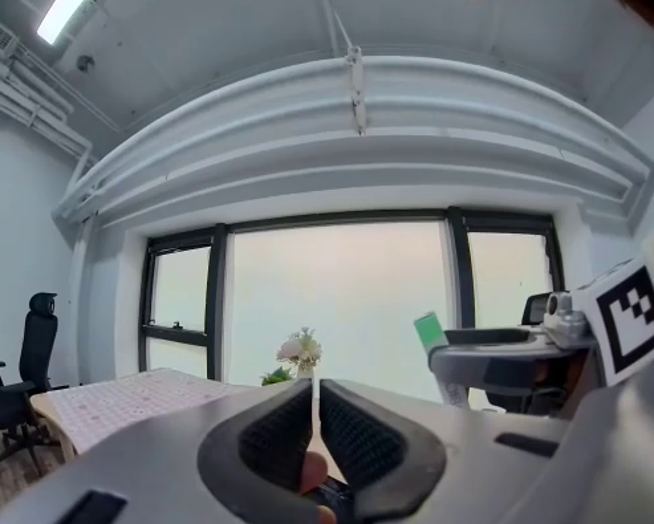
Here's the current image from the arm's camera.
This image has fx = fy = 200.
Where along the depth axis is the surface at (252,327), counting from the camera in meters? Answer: 1.34
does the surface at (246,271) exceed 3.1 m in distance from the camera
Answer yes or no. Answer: No
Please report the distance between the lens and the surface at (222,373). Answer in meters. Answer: 1.26
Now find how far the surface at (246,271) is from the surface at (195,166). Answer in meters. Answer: 0.82
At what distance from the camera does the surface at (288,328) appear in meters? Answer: 1.29
